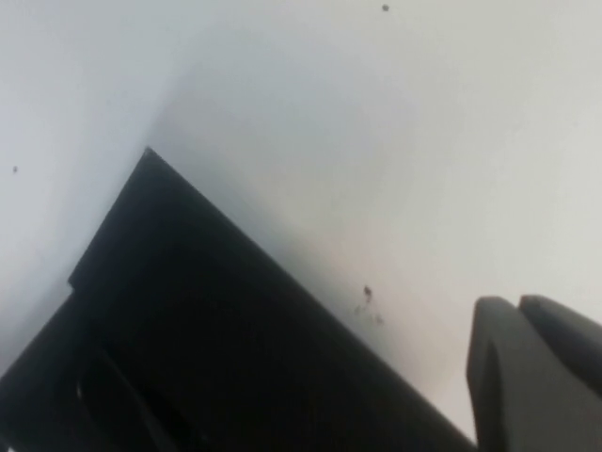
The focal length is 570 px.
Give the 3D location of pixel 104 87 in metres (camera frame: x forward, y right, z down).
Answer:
(0.325, -0.110, -0.085)

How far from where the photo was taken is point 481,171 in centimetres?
26.2

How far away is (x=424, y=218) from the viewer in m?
0.261

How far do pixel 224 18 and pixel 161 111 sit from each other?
0.198 ft

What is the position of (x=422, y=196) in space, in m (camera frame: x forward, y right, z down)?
(0.263, 0.057, -0.019)

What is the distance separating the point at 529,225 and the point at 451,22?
0.347 feet

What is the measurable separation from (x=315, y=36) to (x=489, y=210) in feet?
0.411

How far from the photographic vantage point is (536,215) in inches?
9.87

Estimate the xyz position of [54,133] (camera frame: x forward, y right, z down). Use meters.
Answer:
(0.331, -0.141, -0.060)

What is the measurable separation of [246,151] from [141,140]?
63mm

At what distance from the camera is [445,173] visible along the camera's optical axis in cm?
26.3

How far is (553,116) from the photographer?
263 mm

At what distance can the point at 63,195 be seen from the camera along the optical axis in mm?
323

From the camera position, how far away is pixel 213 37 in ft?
1.014

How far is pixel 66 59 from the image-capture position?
0.332 metres

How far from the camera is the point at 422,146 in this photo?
0.268m

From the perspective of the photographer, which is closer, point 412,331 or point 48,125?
point 412,331

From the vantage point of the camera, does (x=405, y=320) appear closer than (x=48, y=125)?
Yes

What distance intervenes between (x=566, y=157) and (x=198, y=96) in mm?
186

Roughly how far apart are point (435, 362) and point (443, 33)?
156 mm
